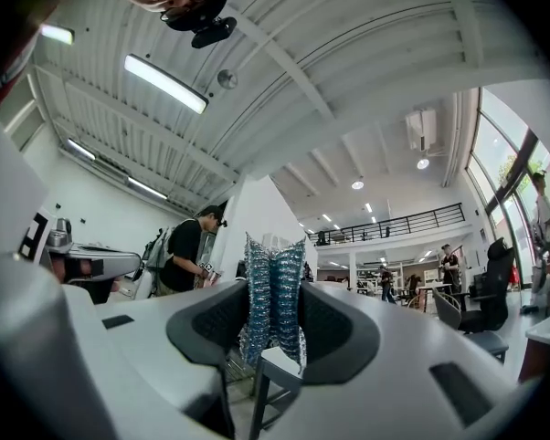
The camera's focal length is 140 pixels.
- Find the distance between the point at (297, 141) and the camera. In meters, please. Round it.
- Approx. 1.52 m.
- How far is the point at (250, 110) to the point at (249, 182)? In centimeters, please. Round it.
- Approx. 107 cm.
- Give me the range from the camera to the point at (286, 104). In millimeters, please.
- Approx. 1303 mm.
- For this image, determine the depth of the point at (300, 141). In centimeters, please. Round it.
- Approx. 149 cm.
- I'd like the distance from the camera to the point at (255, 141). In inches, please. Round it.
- Approx. 73 in.
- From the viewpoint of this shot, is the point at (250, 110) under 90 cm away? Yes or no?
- No.
